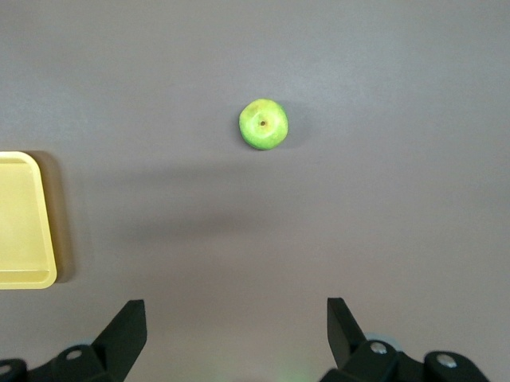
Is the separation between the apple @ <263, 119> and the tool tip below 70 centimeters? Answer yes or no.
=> Yes
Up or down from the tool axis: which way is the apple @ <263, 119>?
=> Up
